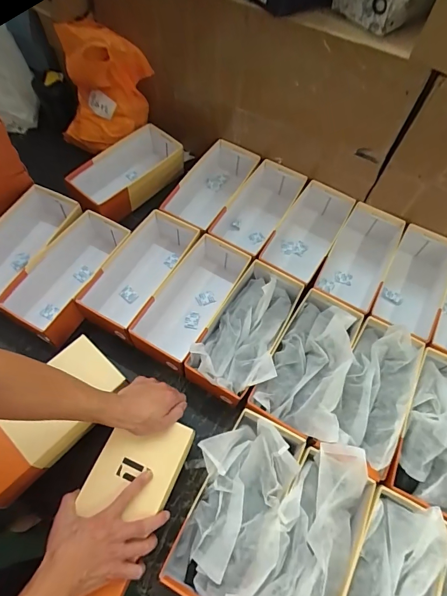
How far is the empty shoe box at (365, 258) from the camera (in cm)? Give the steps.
Edge pixels: (381, 210), (339, 300)
True size ≈ 23.1 cm
Size in pixels = √((381 − 339)² + (300 − 210)²) = 99 px
Focal length ≈ 370 px
Distance = focal length × true size / size in pixels = 370 × 23.1 / 99 = 86.3 cm
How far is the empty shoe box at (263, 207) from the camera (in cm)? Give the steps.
Edge pixels: (286, 168), (231, 245)
True size ≈ 23.5 cm
Size in pixels = √((286 − 231)² + (245 − 168)²) = 95 px
Distance = focal length × true size / size in pixels = 370 × 23.5 / 95 = 91.5 cm
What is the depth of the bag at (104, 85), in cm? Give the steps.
Edge pixels: (93, 19), (93, 153)
True size ≈ 33.3 cm
Size in pixels = 153 − 19 = 134 px
Distance = focal length × true size / size in pixels = 370 × 33.3 / 134 = 91.9 cm
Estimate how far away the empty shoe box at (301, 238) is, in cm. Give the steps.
Edge pixels: (335, 189), (283, 272)
True size ≈ 23.8 cm
Size in pixels = √((335 − 283)² + (272 − 189)²) = 98 px
Distance = focal length × true size / size in pixels = 370 × 23.8 / 98 = 89.9 cm
